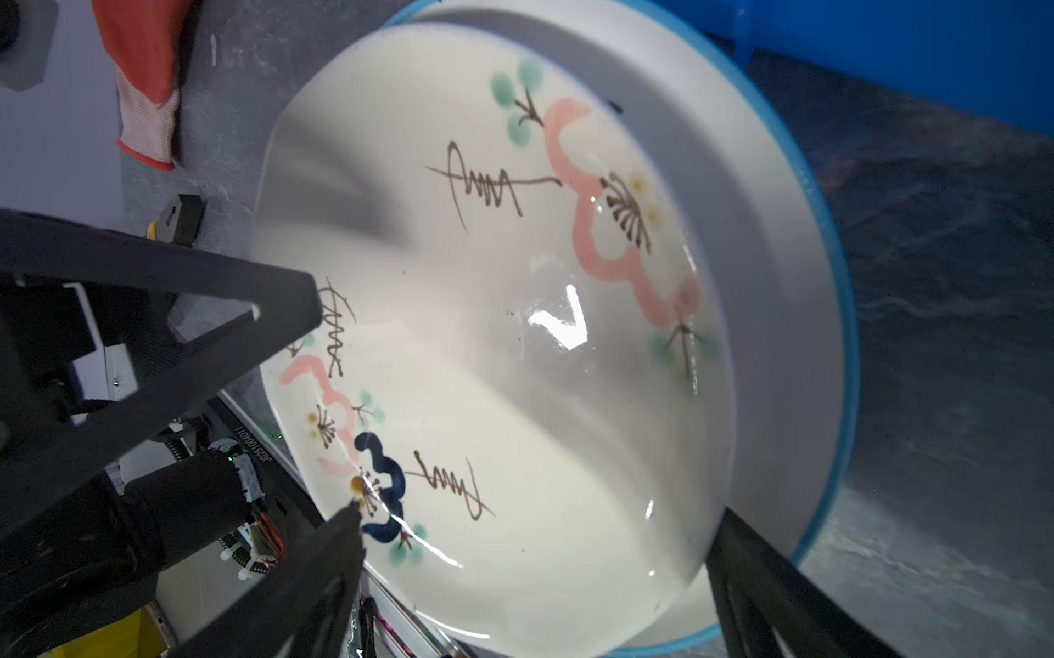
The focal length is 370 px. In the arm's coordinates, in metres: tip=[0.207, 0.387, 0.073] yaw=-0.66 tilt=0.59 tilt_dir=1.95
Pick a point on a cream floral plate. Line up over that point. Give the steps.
Cream floral plate: at (503, 396)
Spot straight below the gripper: (571, 472)
Error right in the image ≈ -0.029 m
Error up in the image ≈ 0.016 m
Image right, in the arm's axes = (cos(yaw), sin(yaw)) = (cos(-0.66), sin(-0.66)) = (0.790, -0.613)
Image up, in the arm's axes = (-sin(yaw), cos(yaw)) = (0.613, 0.790)
Move = error right × image right + error up × image up = -0.029 × (0.790, -0.613) + 0.016 × (0.613, 0.790) = (-0.013, 0.030) m
Goal = tip + move = (0.207, 0.387) + (-0.013, 0.030) = (0.194, 0.417) m
Distance to move = √((-0.013)² + 0.030²) = 0.033 m
Already lined up (within 0.02 m)? 0.033 ≥ 0.02, so no
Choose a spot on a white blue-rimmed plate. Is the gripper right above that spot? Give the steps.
White blue-rimmed plate: at (697, 113)
Spot straight below the gripper: (571, 472)
Error right in the image ≈ 0.031 m
Error up in the image ≈ 0.092 m
Image right, in the arm's axes = (cos(yaw), sin(yaw)) = (cos(-0.66), sin(-0.66)) = (0.790, -0.613)
Image up, in the arm's axes = (-sin(yaw), cos(yaw)) = (0.613, 0.790)
Move = error right × image right + error up × image up = 0.031 × (0.790, -0.613) + 0.092 × (0.613, 0.790) = (0.081, 0.054) m
Goal = tip + move = (0.207, 0.387) + (0.081, 0.054) = (0.288, 0.441) m
Distance to move = √(0.081² + 0.054²) = 0.097 m
Lined up (within 0.02 m)? 0.097 ≥ 0.02, so no
